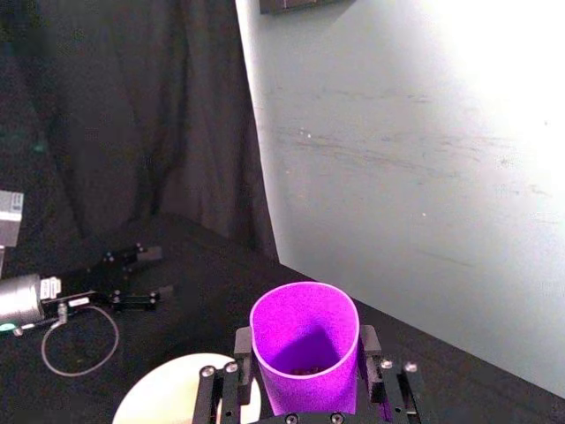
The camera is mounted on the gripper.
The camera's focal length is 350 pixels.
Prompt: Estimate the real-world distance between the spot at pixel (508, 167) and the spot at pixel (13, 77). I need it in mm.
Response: About 954 mm.

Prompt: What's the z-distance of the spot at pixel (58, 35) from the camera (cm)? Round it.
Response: I'd estimate 71 cm.

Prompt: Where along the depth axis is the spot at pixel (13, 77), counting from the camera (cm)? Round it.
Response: I'd estimate 68 cm.

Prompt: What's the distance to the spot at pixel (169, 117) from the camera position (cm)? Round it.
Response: That's 90 cm.

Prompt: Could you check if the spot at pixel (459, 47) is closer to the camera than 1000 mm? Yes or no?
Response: Yes.

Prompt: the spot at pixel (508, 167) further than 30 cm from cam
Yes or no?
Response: Yes.

